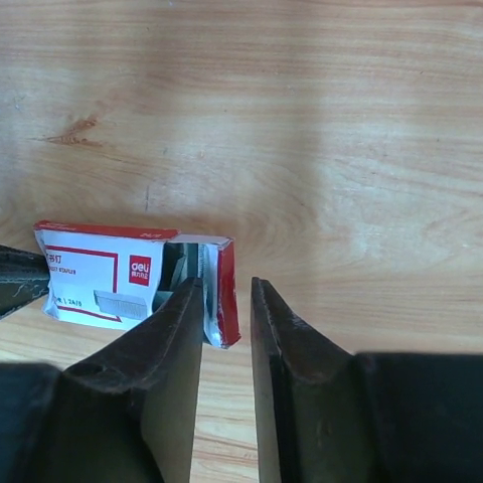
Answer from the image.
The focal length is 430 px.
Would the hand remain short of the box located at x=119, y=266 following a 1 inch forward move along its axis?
nope

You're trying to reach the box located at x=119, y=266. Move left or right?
left

